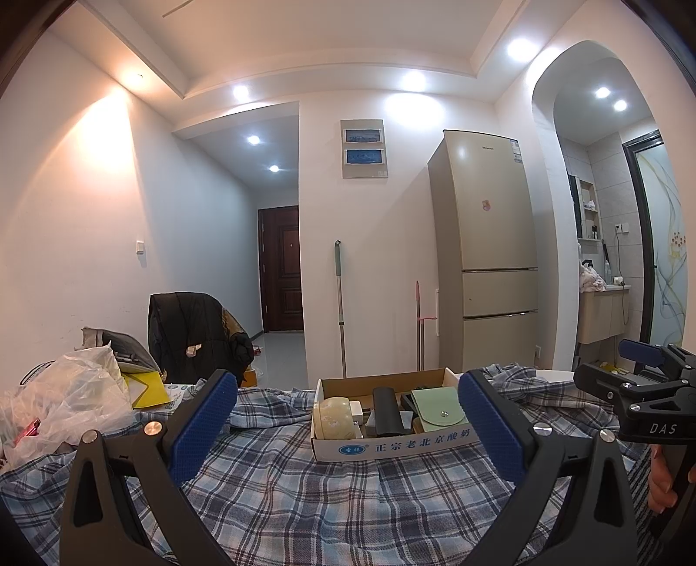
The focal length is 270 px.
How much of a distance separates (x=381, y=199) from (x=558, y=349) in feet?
5.393

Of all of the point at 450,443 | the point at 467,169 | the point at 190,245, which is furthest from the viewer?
the point at 190,245

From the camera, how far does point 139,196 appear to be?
1.512 m

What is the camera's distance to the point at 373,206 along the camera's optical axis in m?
1.783

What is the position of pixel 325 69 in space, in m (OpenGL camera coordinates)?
(-0.169, 1.657, -1.453)

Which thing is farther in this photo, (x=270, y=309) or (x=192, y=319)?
(x=270, y=309)

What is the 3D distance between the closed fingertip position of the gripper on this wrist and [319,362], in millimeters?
1787

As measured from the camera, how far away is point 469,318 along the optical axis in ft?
4.362

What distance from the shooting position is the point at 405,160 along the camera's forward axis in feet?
5.748

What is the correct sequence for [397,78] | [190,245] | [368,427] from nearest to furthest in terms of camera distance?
[368,427], [397,78], [190,245]

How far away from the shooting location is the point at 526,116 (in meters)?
1.329

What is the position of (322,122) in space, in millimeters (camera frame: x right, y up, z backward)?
(-200, 1325, -1752)

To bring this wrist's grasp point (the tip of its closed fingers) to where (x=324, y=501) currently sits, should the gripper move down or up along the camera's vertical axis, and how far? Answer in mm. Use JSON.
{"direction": "down", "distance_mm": 182}

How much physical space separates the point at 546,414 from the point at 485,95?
2463 millimetres

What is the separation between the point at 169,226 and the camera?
198.0cm

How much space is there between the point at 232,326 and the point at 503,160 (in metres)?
1.888

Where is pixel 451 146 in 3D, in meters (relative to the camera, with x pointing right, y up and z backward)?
(0.581, 0.826, -1.260)

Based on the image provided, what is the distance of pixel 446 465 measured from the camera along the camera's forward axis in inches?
10.26

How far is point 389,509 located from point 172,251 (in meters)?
2.552

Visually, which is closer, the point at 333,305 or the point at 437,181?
the point at 437,181

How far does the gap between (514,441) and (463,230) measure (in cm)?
141.0

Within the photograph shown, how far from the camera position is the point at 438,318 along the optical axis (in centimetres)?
178.9

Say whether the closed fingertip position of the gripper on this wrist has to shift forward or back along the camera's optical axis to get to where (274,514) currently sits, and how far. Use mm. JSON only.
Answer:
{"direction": "forward", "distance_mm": 56}

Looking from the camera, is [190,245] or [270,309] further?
[270,309]

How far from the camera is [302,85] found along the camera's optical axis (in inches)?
64.41

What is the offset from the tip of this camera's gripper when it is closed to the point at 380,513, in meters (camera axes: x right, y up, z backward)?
(0.032, -0.180, -0.065)

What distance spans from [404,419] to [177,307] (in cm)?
143.3
